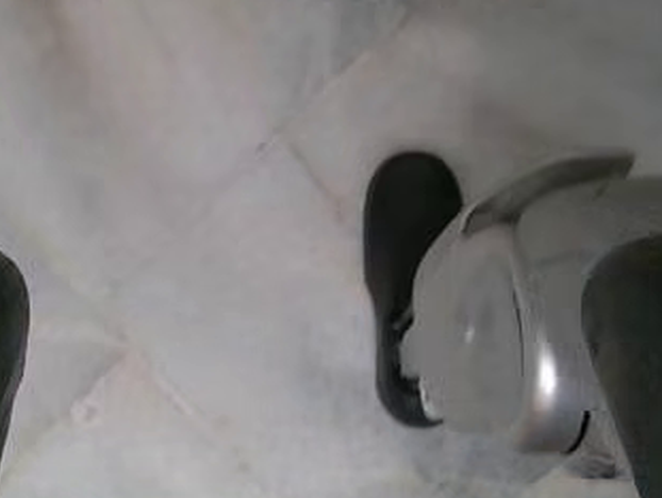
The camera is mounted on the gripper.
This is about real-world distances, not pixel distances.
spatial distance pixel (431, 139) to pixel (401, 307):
117 mm.
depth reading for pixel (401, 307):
595 mm.
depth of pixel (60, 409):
616 mm.
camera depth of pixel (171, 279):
607 mm.
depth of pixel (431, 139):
602 mm.
